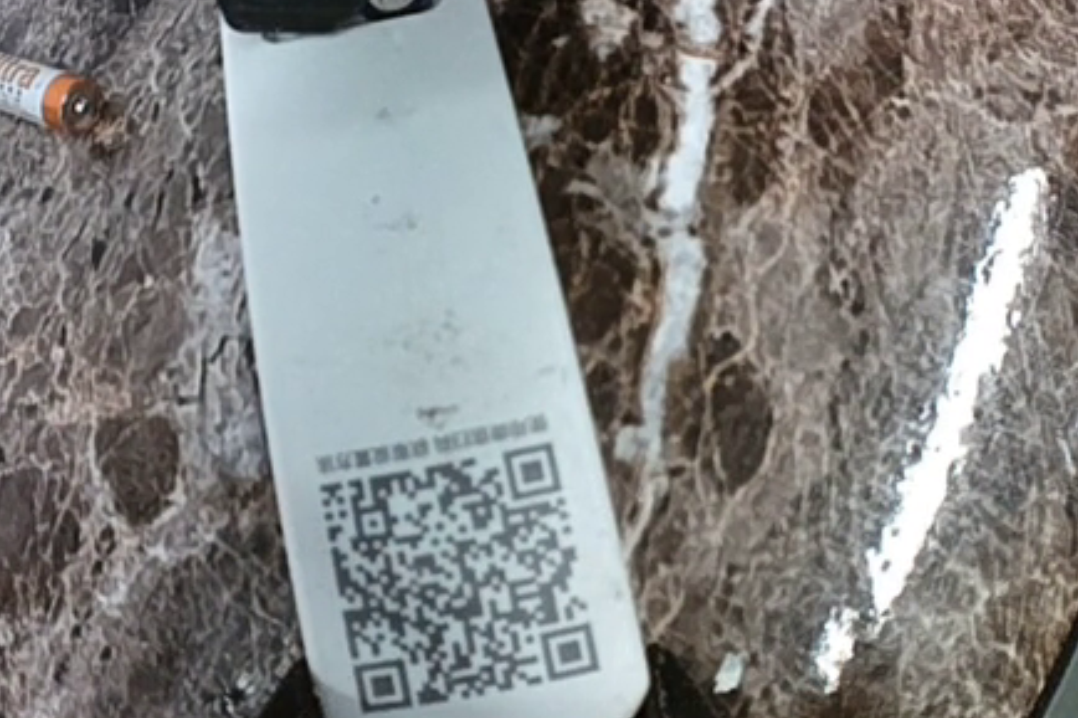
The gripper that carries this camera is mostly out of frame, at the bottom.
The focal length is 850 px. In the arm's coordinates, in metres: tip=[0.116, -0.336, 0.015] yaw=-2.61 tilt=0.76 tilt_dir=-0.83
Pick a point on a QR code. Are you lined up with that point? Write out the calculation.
QR code: pixel (448, 575)
Going straight down, the gripper lands at: (486, 692)
Offset right in the picture ≈ -0.001 m
Offset up in the picture ≈ 0.016 m
Picture right, in the arm's axes = (cos(yaw), sin(yaw)) = (cos(-2.61), sin(-2.61)) = (-0.862, -0.507)
Picture up, in the arm's axes = (-sin(yaw), cos(yaw)) = (0.507, -0.862)
Move = offset right × picture right + offset up × picture up = -0.001 × (-0.862, -0.507) + 0.016 × (0.507, -0.862) = (0.009, -0.013) m
Goal = tip + move = (0.116, -0.336) + (0.009, -0.013) = (0.125, -0.349) m
Distance to move = √(0.009² + (-0.013)²) = 0.016 m
Lined up (within 0.02 m)? 0.016 < 0.02, so yes
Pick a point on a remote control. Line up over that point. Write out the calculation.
Remote control: pixel (411, 463)
Going straight down, the gripper lands at: (486, 692)
Offset right in the picture ≈ -0.005 m
Offset up in the picture ≈ 0.027 m
Picture right, in the arm's axes = (cos(yaw), sin(yaw)) = (cos(-2.61), sin(-2.61)) = (-0.862, -0.507)
Picture up, in the arm's axes = (-sin(yaw), cos(yaw)) = (0.507, -0.862)
Move = offset right × picture right + offset up × picture up = -0.005 × (-0.862, -0.507) + 0.027 × (0.507, -0.862) = (0.018, -0.021) m
Goal = tip + move = (0.116, -0.336) + (0.018, -0.021) = (0.134, -0.357) m
Distance to move = √(0.018² + (-0.021)²) = 0.028 m
Lined up before the move (within 0.02 m)? 0.028 ≥ 0.02, so no
